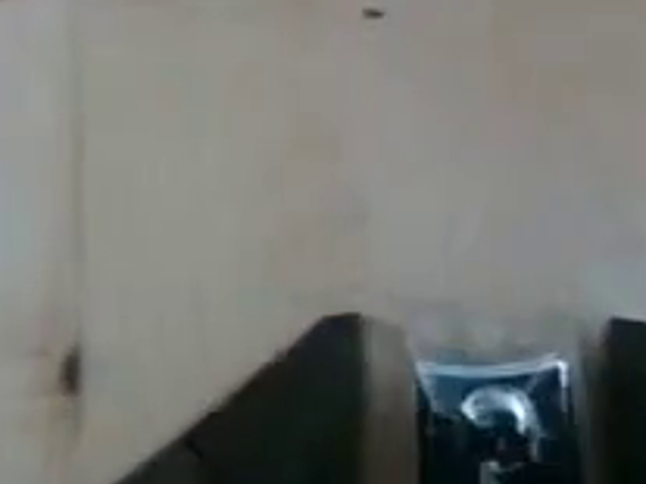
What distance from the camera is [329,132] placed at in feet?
0.302

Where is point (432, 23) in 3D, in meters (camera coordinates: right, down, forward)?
(0.010, -0.021, 0.094)

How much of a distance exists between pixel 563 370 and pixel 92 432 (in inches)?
1.62

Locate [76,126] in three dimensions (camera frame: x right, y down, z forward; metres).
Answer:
(-0.023, -0.011, 0.095)

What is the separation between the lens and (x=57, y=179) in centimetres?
9.5

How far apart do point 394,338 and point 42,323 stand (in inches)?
1.23

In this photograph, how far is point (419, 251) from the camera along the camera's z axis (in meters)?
0.089

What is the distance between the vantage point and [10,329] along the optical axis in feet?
0.303

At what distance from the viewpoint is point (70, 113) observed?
9.6 centimetres

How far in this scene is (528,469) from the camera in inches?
3.25

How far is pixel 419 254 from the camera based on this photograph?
0.089 metres

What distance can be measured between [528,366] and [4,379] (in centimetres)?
4.6

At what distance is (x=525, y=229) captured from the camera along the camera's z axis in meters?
0.088

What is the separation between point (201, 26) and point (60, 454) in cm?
4.1

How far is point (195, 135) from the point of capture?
0.094 metres

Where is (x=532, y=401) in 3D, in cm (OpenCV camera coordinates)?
(1.7, 1.3, 8.4)

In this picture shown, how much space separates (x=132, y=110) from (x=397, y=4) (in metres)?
0.027
